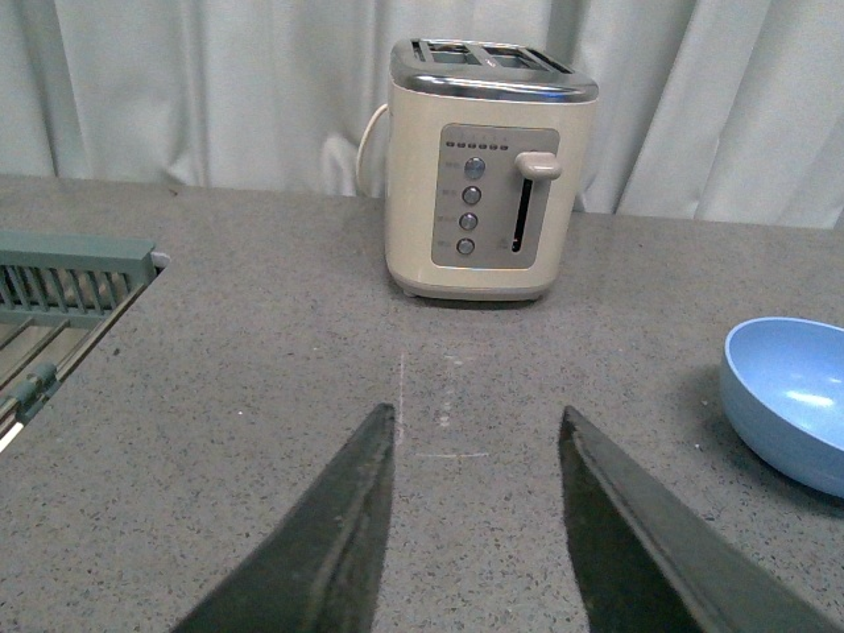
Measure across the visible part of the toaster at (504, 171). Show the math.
Real size: about 14.9 cm
Opposite edges: (388, 165), (578, 176)
Apparent size = sqrt((578 - 388)^2 + (176 - 165)^2) = 190 px
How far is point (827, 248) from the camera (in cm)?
64.6
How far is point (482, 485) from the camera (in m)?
0.307
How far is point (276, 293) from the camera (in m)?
0.474
